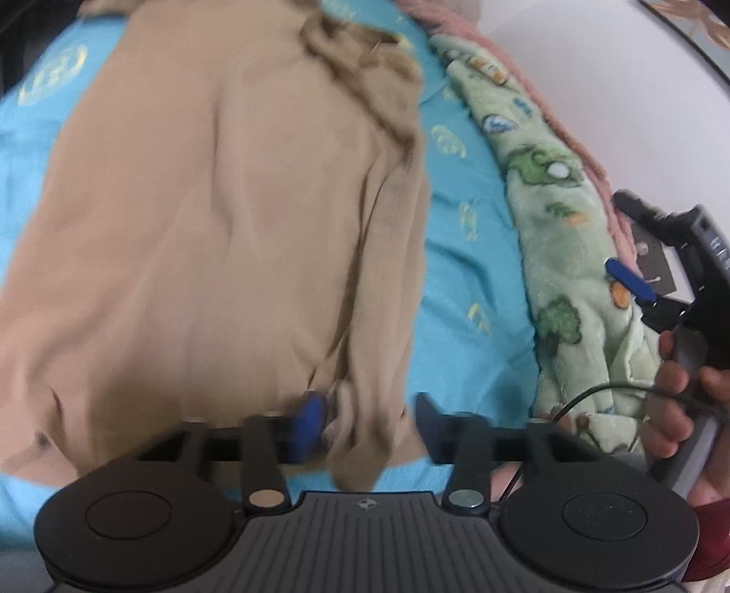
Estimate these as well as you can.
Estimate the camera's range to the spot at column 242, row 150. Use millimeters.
Roughly 191 millimeters
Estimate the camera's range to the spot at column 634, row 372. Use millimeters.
Roughly 338 millimeters
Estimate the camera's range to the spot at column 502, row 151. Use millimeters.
Roughly 555 millimeters
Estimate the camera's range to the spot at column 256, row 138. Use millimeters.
Roughly 201 millimeters
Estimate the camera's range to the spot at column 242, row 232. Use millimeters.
Roughly 180 millimeters
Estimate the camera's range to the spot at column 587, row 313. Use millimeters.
Roughly 376 millimeters
